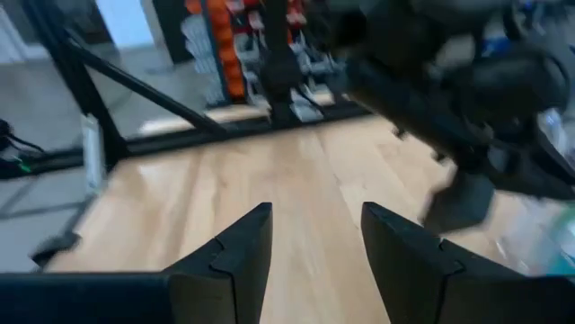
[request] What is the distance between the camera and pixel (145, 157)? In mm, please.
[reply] 609 mm
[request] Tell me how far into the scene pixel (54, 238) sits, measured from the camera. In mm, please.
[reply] 426 mm
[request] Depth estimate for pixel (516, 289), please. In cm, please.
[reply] 4.2 cm
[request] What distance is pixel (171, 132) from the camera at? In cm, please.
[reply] 65.1 cm
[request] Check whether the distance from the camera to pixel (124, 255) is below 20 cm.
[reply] no
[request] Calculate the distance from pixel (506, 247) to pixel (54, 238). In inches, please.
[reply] 23.6 in
